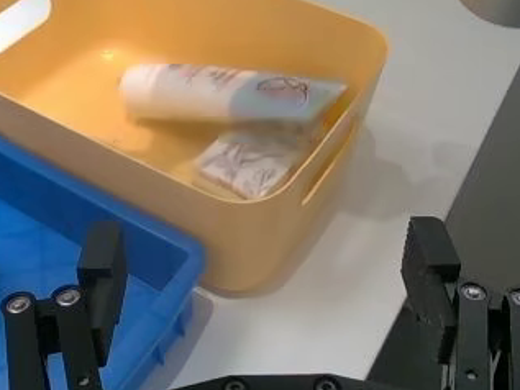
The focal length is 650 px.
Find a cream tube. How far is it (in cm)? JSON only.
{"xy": [155, 90], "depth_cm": 55.9}
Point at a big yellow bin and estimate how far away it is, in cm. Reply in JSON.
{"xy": [130, 4], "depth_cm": 61.3}
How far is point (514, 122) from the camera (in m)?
1.041
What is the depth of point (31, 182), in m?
0.468
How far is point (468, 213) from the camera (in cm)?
123.1
